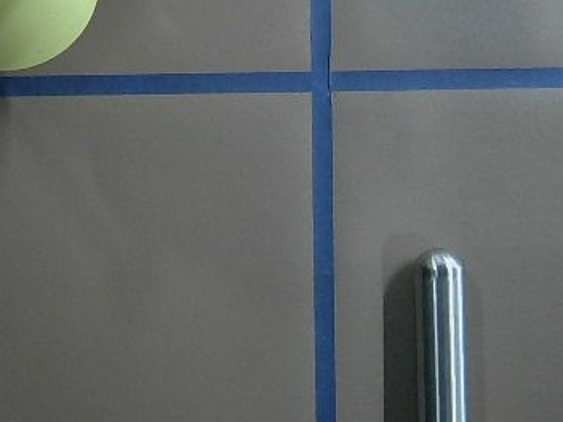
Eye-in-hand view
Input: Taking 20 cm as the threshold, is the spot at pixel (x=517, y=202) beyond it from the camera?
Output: Yep
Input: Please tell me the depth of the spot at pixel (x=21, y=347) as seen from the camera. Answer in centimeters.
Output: 35.5 cm
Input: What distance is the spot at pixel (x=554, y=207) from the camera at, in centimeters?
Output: 36.5 cm
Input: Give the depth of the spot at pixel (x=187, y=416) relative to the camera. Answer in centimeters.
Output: 36.0 cm
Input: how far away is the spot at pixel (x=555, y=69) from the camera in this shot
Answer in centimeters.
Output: 36.2 cm
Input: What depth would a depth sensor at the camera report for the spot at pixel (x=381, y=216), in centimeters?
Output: 36.1 cm
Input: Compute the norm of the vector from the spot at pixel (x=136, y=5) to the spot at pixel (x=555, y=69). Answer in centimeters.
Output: 20.3 cm
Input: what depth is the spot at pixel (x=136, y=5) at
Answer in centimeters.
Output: 35.1 cm
